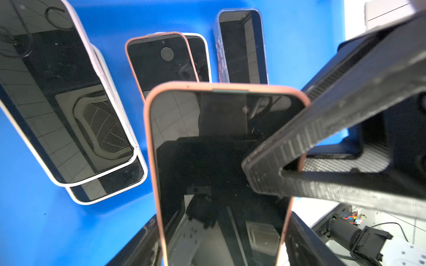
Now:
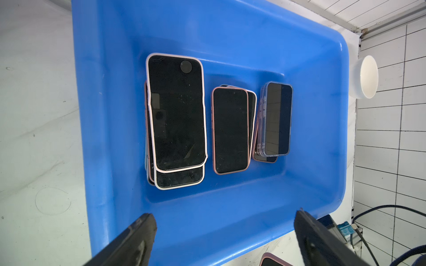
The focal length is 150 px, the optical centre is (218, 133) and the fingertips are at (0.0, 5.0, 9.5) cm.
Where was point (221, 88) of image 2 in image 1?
[139, 42]
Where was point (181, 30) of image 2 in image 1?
out of view
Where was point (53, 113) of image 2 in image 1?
out of view
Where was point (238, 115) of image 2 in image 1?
[179, 75]
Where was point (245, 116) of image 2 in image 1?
[192, 74]
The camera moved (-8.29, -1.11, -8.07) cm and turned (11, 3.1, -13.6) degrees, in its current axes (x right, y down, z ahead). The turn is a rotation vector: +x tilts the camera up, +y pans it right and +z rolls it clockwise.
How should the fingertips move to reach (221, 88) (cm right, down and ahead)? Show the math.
Same point in image 1: (139, 42)
Lens distortion: small
Corrected for the turn = (139, 42) rotated by (-11, -3.1, 13.6) degrees = (156, 61)
Disparity in x = 156 - 221 = -65 px
Pixels from centre = 156 - 218 = -62 px
Depth = (focal length * move right - pixels from centre * move ahead) / disparity = (150 * (-8.29) - (-62) * (-8.07)) / (-65) = (-1243.5 - 500.34) / (-65) = -1743.84 / (-65) = 26.8 cm
Right of the camera: about 0.6 cm
Down from the camera: about -7.4 cm
From the fingertips = (right, down, depth) - fingertips = (0.6, -7.4, 26.8) - (0.0, 5.0, 9.5) = (0.6, -12.4, 17.3) cm
Would closing now pinch that exact spot? no
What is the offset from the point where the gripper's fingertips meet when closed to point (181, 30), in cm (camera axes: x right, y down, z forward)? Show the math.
Same point in image 1: out of view, so can't triangulate
Depth by eye: about 19.8 cm
Right of the camera: about -4.9 cm
Down from the camera: about -12.8 cm
From the fingertips = (right, down, depth) - fingertips = (-4.9, -12.8, 19.8) - (0.0, 5.0, 9.5) = (-4.9, -17.8, 10.3) cm
Would closing now pinch that exact spot? no
